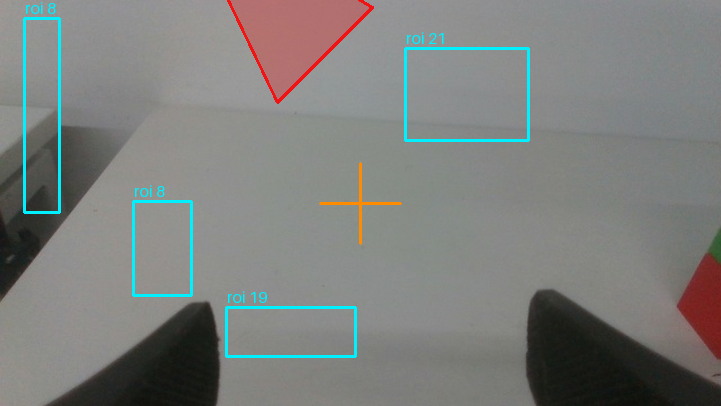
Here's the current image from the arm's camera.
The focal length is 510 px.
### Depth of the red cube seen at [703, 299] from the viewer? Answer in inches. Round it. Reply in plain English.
Measured from the camera, the red cube seen at [703, 299] is 13 inches away.

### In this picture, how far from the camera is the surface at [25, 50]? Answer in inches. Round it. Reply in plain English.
The distance between the lens and the surface at [25, 50] is 23 inches.

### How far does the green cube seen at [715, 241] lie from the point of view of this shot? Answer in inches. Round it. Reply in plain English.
The green cube seen at [715, 241] sits 13 inches from the camera.

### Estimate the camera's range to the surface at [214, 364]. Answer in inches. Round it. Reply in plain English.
The z-distance from the camera to the surface at [214, 364] is 5 inches.

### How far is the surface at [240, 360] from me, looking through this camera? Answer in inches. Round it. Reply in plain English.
The camera sees the surface at [240, 360] at a depth of 11 inches.

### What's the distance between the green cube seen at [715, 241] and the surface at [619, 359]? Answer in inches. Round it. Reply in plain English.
Going straight from the green cube seen at [715, 241] to the surface at [619, 359] covers 12 inches.

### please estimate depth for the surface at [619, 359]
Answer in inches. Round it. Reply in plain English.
Along the camera's viewing axis, the surface at [619, 359] is 3 inches out.

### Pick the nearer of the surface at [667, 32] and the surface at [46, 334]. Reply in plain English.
The surface at [667, 32] and the surface at [46, 334] differ in depth, and the closer of them is the surface at [46, 334].

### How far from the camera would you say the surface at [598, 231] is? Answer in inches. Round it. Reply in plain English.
The surface at [598, 231] appears at a camera distance of 17 inches.

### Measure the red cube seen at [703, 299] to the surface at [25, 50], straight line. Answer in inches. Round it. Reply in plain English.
Going straight from the red cube seen at [703, 299] to the surface at [25, 50] covers 27 inches.

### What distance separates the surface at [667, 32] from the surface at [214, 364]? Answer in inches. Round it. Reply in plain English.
From the surface at [667, 32] to the surface at [214, 364] it is 25 inches.

